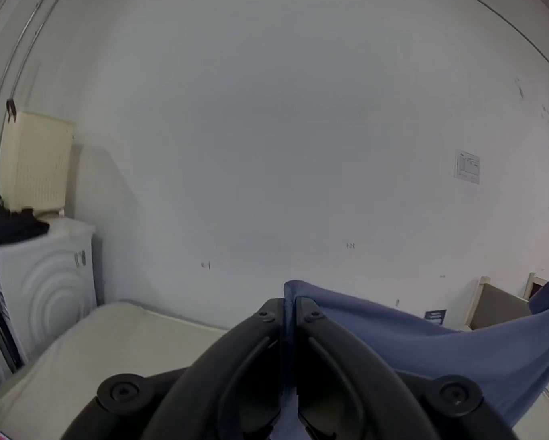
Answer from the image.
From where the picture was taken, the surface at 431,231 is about 39.2 inches away.
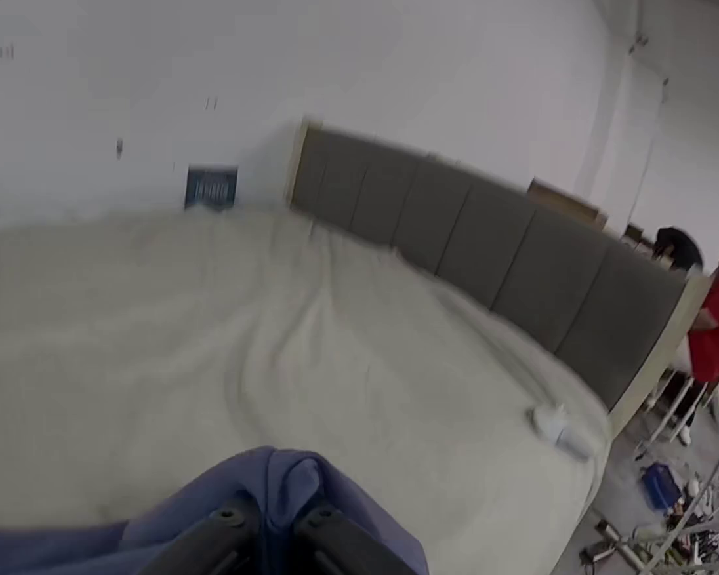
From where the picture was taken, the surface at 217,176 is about 44.2 inches away.
